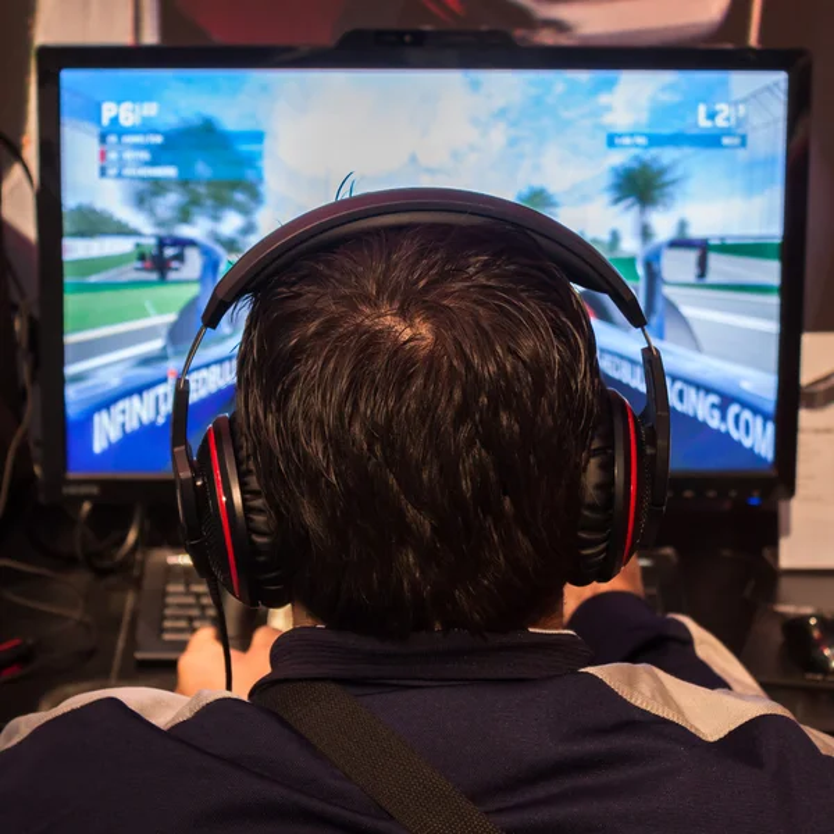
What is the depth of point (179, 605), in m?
0.98
